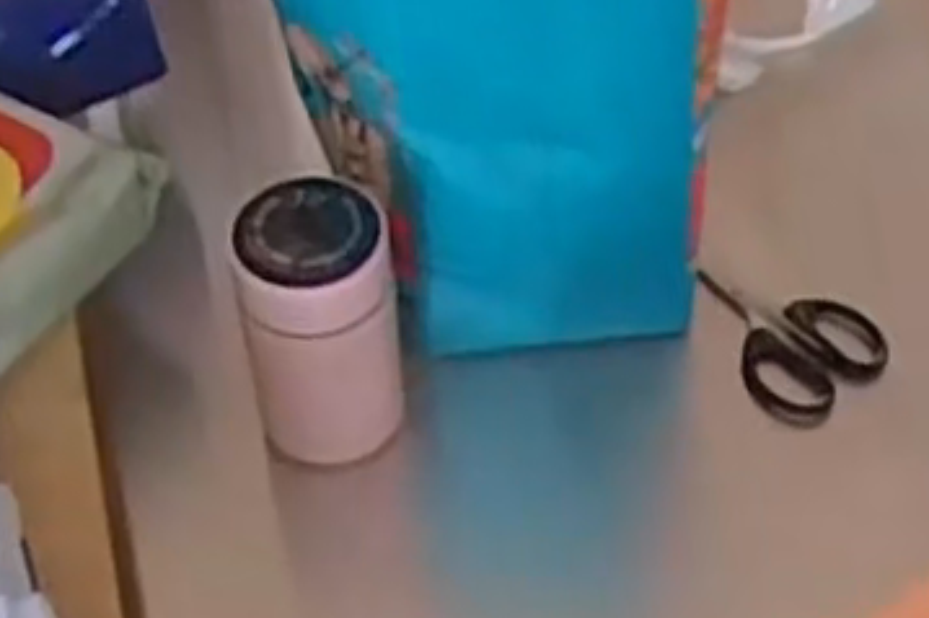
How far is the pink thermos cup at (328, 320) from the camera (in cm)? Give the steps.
Edges: (299, 175), (339, 465)
True span ≈ 12.5 cm
Span in the image = √((339 − 299)² + (465 − 175)²) = 293 px
Focal length ≈ 1640 px
Depth = focal length × true span ÷ span in the image = 1640 × 12.5 ÷ 293 = 70.0 cm
